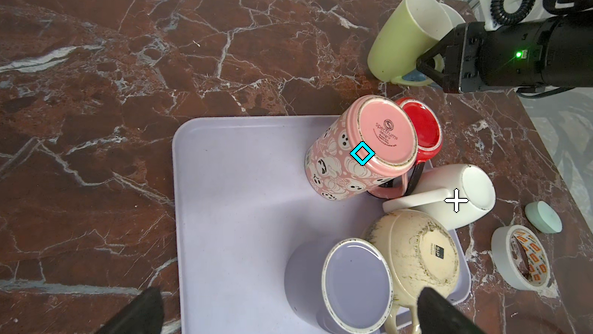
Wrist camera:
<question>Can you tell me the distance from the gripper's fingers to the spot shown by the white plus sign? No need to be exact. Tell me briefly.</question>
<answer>That's about 272 mm.</answer>
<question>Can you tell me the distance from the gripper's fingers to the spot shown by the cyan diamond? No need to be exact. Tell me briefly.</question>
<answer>Looks like 169 mm.</answer>
